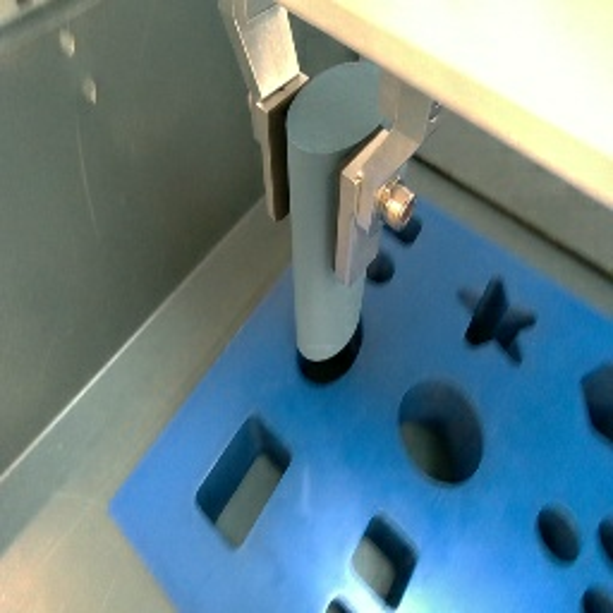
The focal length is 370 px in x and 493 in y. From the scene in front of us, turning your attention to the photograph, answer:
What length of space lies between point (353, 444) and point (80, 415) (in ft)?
0.597

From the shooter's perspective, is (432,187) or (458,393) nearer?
(458,393)

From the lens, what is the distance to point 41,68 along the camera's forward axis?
19.1cm

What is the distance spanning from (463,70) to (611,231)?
11.81 inches

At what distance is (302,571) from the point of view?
0.162 m

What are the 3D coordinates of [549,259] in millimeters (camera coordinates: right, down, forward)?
(202, -28, 300)

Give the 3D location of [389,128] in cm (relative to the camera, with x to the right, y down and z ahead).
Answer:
(2.8, -4.2, 11.7)

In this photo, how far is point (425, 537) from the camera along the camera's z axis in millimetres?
167

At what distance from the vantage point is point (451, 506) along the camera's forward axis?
0.173m

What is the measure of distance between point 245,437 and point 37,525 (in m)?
0.133

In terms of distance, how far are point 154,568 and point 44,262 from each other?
14.6 centimetres

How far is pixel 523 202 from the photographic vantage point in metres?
0.309

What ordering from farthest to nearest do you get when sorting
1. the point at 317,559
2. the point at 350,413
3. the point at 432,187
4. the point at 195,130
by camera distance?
the point at 432,187, the point at 195,130, the point at 350,413, the point at 317,559

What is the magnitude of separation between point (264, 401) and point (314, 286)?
0.065 m

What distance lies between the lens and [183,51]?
0.801ft

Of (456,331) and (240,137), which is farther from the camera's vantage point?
(240,137)

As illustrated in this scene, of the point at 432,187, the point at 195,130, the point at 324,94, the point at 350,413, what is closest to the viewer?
the point at 324,94

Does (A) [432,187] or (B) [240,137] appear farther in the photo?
(A) [432,187]

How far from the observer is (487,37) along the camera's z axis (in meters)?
0.064

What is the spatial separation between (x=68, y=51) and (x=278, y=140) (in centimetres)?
14.5

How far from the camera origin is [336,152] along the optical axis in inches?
4.43

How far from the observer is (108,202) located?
235mm

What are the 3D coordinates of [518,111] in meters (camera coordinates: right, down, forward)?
(0.037, -0.025, 0.062)
